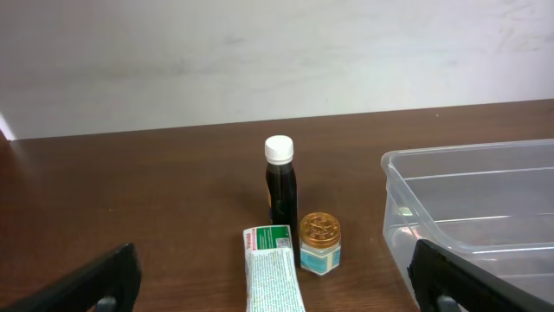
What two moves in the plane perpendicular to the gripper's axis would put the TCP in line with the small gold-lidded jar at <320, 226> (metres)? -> right 0.042 and down 0.107
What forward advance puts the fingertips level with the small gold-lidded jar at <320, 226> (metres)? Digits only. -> 0.143
